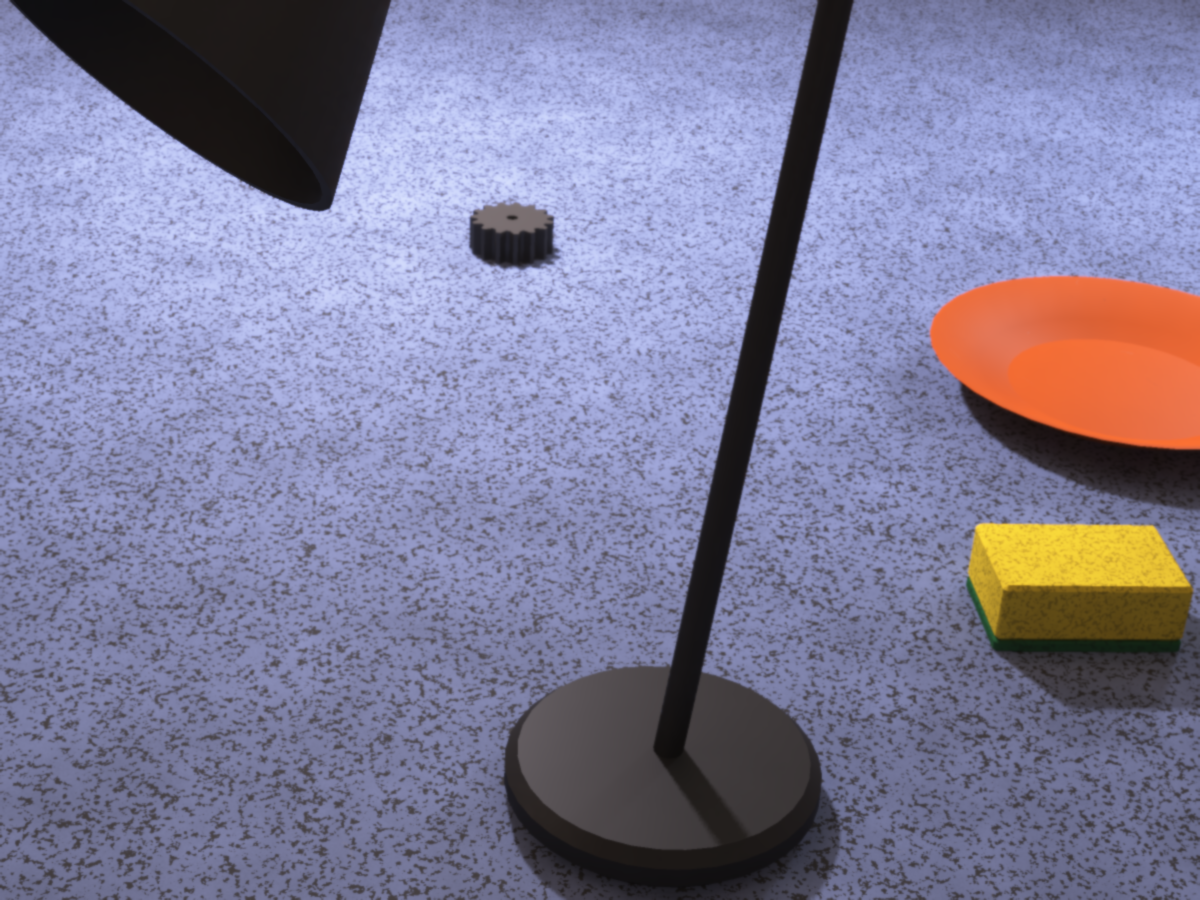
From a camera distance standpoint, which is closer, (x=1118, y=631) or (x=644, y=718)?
(x=644, y=718)

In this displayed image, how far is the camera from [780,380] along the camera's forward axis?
1.063 metres

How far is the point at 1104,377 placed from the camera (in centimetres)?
107.8

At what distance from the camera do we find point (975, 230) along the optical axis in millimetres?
1278

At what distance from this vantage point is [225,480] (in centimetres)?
93.5

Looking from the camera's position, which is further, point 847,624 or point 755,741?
point 847,624

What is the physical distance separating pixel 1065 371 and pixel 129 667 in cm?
56.6

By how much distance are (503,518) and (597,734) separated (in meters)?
0.198

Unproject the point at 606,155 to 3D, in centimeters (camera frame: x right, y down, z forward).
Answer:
(0.5, -21.5, 137.2)

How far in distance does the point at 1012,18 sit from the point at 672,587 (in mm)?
1054

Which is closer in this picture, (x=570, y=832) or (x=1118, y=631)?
(x=570, y=832)

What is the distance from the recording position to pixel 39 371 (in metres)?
1.028

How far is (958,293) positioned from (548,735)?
0.550m

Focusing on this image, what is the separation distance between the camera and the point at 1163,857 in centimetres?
72.1

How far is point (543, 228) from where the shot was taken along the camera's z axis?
1187 millimetres

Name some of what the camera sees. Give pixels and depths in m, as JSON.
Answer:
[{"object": "gear", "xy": [511, 233], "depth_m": 1.180}]

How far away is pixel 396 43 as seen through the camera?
158.6 centimetres

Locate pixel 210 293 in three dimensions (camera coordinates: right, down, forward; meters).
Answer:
(-0.234, -0.094, 1.128)
